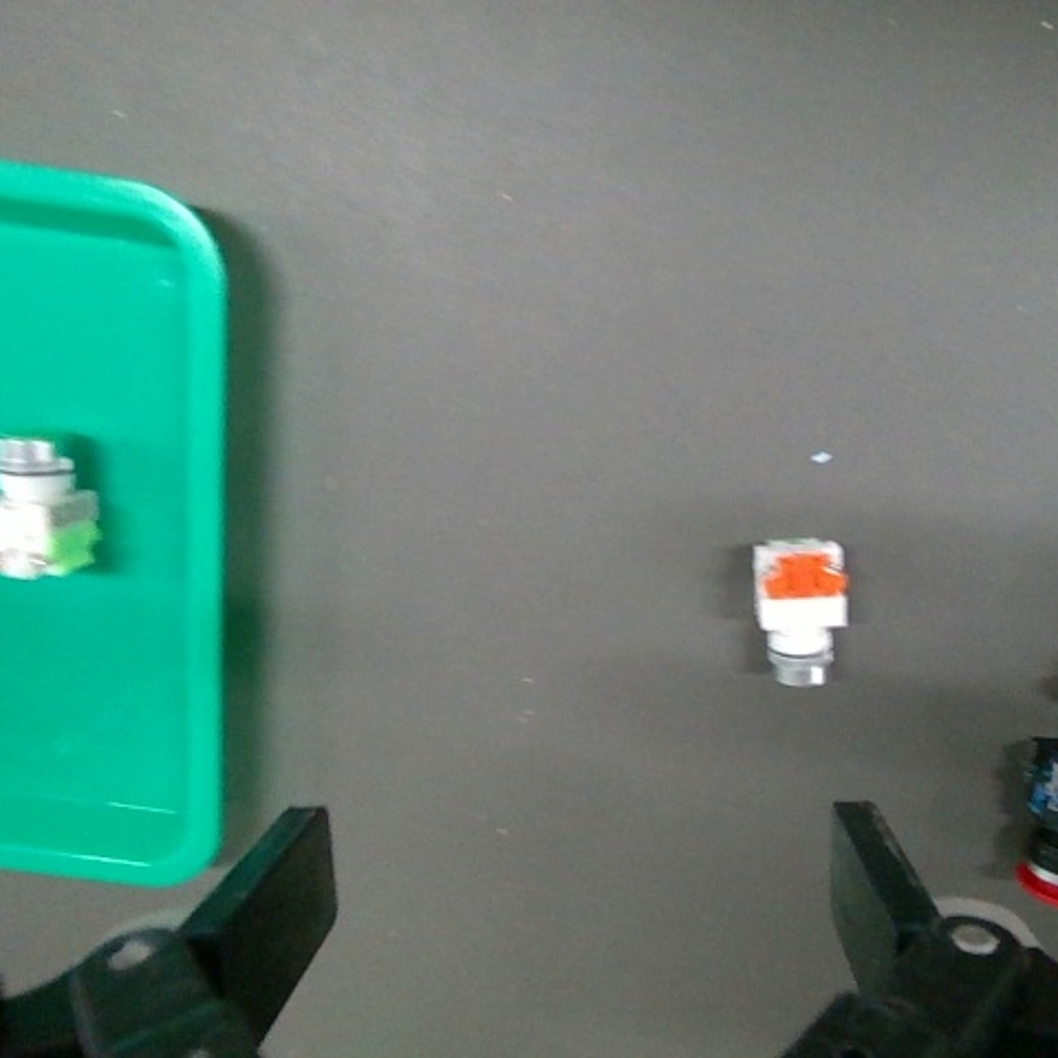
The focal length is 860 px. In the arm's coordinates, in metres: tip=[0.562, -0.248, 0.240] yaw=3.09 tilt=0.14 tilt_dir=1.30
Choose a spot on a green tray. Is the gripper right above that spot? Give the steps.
Green tray: at (76, 285)
Where the gripper would land: (632, 555)
Offset right in the picture ≈ -0.244 m
Offset up in the picture ≈ 0.129 m
Picture right, in the arm's axes = (cos(yaw), sin(yaw)) = (cos(3.09), sin(3.09)) = (-0.999, 0.052)
Picture up, in the arm's axes = (-sin(yaw), cos(yaw)) = (-0.052, -0.999)
Move = offset right × picture right + offset up × picture up = -0.244 × (-0.999, 0.052) + 0.129 × (-0.052, -0.999) = (0.237, -0.142) m
Goal = tip + move = (0.562, -0.248) + (0.237, -0.142) = (0.799, -0.390) m
Length of the move = √(0.237² + (-0.142)²) = 0.276 m
Lined up (within 0.02 m)? 0.276 ≥ 0.02, so no
